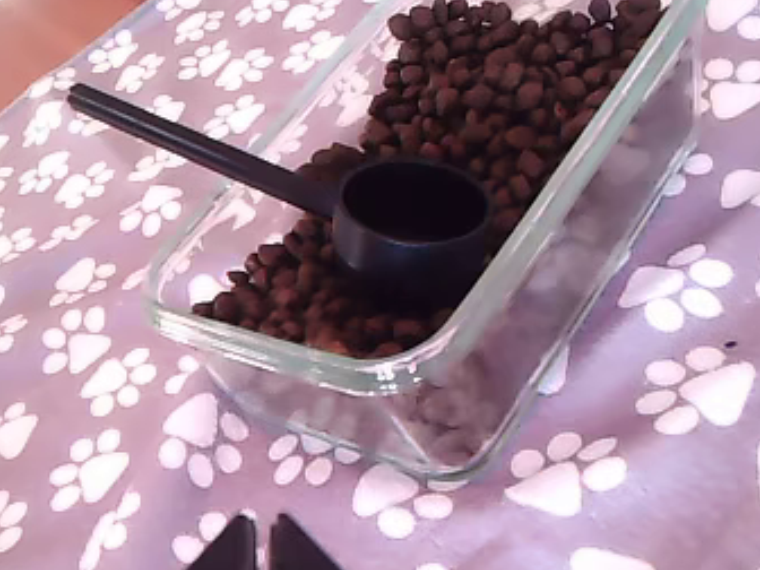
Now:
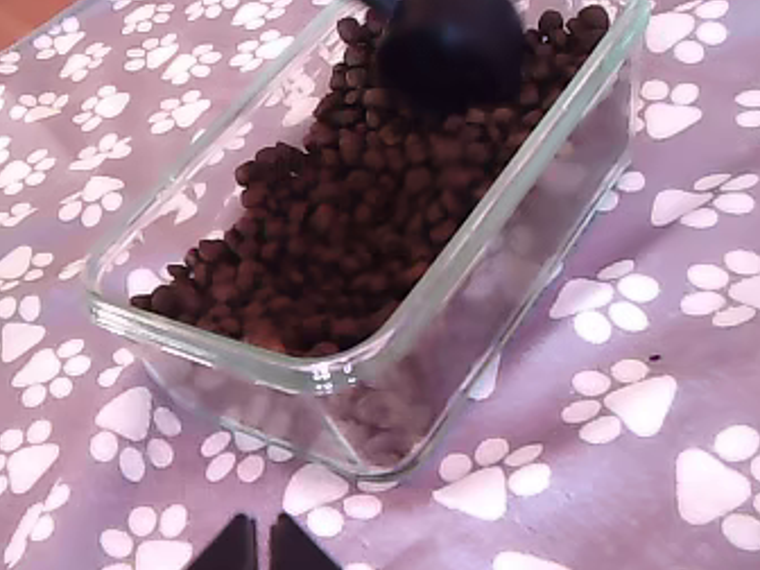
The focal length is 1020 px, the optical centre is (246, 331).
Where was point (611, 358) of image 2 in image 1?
[685, 346]
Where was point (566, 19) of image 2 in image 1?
[614, 3]
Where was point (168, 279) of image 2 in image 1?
[229, 285]
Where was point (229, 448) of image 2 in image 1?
[296, 452]
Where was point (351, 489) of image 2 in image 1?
[421, 489]
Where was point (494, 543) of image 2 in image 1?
[570, 540]
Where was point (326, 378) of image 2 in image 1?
[391, 379]
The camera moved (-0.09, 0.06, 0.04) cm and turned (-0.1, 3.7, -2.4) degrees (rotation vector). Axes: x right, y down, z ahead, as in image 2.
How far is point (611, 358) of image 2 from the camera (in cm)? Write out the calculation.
In image 1: (685, 346)
Lens distortion: small
Corrected for the turn = (685, 346) rotated by (0.1, -3.7, 2.4) degrees = (608, 360)
Parallax in x = 608 - 611 = -3 px, too small to triangulate
Depth ≈ 30.5 cm
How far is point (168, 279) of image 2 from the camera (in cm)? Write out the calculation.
In image 1: (229, 285)
Lens distortion: small
Corrected for the turn = (229, 285) rotated by (0.1, -3.7, 2.4) degrees = (165, 281)
Parallax in x = 165 - 168 = -3 px, too small to triangulate
Depth ≈ 33.9 cm
